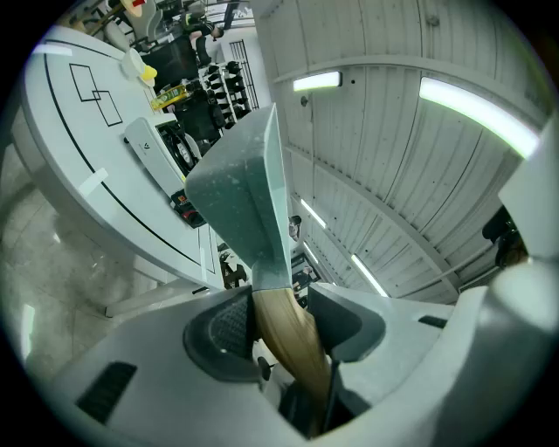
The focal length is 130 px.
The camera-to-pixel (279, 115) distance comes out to 309 cm.
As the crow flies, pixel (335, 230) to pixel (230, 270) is 308 cm.
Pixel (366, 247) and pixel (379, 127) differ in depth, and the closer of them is pixel (379, 127).
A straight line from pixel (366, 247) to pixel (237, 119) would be 400 cm long.
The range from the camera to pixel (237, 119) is 235 cm.
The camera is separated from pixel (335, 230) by 358 cm.
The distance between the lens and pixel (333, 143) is 221 cm.
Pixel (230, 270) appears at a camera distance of 137 cm.
